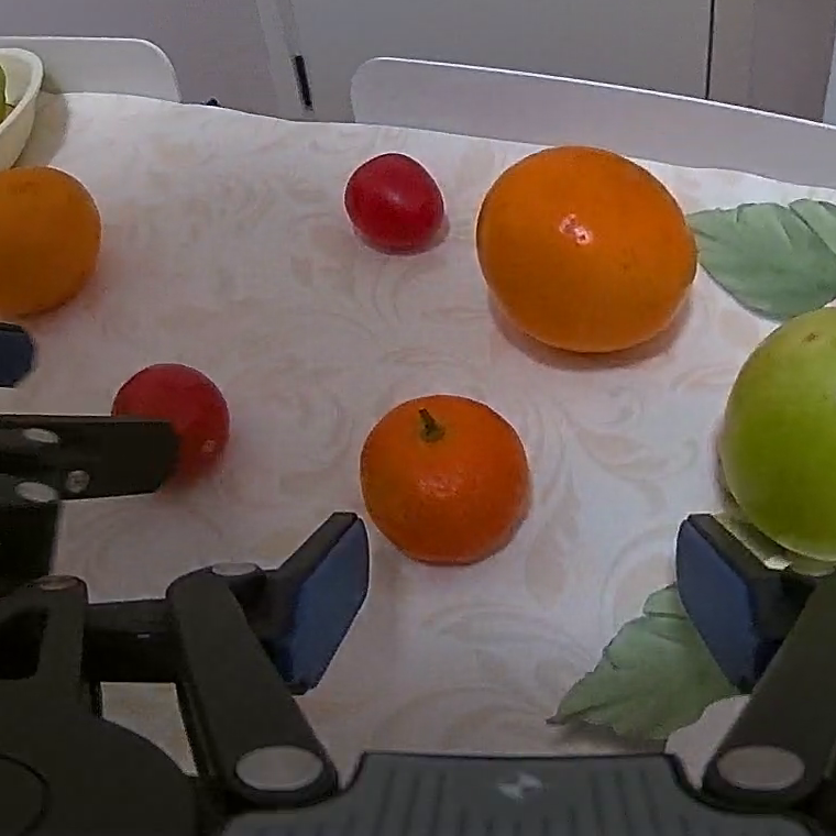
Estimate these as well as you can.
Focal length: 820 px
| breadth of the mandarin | 38 mm |
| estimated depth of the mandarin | 171 mm |
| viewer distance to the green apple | 154 mm |
